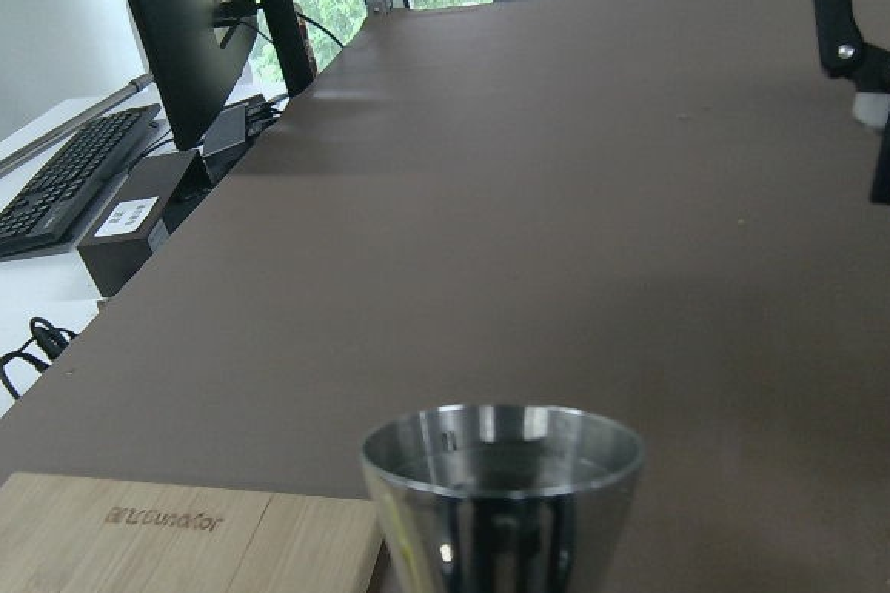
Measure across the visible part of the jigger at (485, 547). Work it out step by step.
Actual span ≈ 3.4 cm
Edges: (388, 547), (613, 547)
Span in pixels = 613 - 388 = 225 px
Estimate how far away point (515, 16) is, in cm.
109.6
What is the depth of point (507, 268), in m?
0.558
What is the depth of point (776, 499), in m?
0.359
